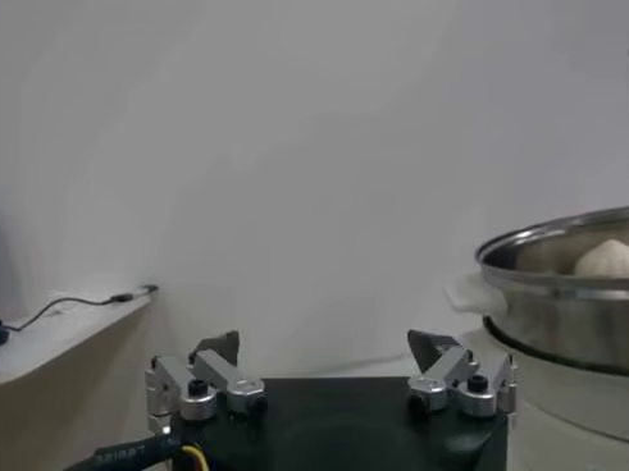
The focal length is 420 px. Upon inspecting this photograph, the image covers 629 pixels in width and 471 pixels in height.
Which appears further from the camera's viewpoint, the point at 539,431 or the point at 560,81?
the point at 560,81

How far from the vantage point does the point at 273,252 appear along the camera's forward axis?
752 millimetres

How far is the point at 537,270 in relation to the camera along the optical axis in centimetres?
51.0

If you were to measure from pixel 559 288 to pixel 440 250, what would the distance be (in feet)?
1.397

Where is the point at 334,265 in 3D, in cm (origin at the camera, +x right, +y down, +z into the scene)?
(3.5, 5.3, 75.0)

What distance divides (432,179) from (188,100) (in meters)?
0.441

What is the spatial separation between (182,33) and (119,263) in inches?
16.61

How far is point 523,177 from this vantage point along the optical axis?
0.717m

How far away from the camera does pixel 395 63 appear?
71.0 cm

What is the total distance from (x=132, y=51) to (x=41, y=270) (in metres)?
0.438

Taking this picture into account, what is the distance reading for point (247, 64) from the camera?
0.721 meters

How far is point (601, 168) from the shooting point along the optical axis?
2.294 feet

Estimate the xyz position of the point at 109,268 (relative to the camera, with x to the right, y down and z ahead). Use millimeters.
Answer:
(-382, 61, 769)

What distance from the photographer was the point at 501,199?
723 mm

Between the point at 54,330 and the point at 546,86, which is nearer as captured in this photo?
the point at 54,330

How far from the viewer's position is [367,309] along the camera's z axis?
2.478 ft

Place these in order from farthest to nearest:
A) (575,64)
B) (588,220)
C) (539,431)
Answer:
1. (575,64)
2. (588,220)
3. (539,431)

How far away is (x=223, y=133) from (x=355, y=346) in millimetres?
444

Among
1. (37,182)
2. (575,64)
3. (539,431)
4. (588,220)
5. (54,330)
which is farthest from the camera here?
(37,182)

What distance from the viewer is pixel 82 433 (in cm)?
80.1

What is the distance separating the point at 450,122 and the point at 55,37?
704mm

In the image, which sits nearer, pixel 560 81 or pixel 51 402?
pixel 560 81

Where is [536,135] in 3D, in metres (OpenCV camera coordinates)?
(0.364, -0.165, 0.708)
